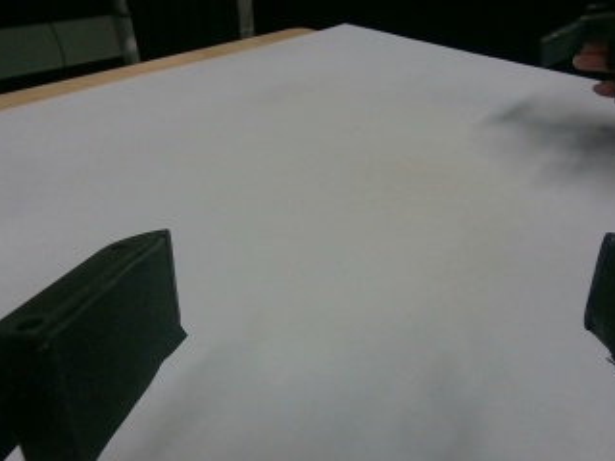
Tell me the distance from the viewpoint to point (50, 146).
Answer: About 33.3 cm
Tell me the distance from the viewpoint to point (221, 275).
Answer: About 22.6 cm
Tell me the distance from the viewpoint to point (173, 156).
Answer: About 32.7 cm
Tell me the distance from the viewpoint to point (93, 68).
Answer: About 171.5 cm
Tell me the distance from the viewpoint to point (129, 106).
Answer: About 39.7 cm
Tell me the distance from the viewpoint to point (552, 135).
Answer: About 37.0 cm
